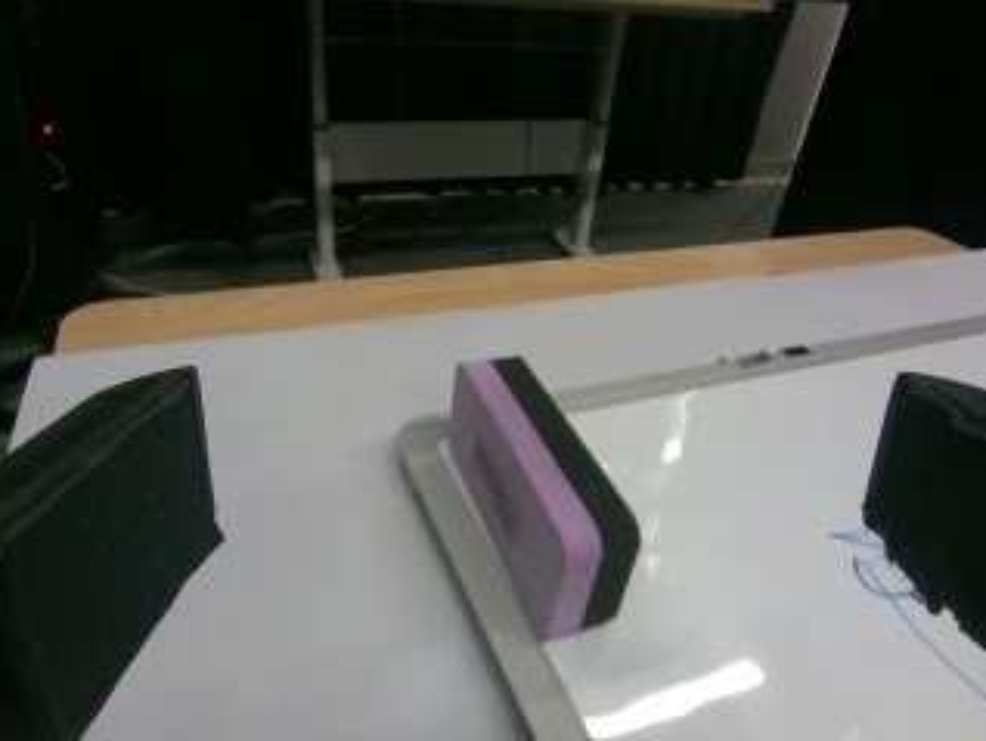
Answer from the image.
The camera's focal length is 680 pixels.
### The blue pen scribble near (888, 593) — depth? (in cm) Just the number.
26.1

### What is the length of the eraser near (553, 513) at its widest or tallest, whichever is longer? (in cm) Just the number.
10.9

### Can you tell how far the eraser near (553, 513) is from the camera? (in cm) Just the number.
21.2

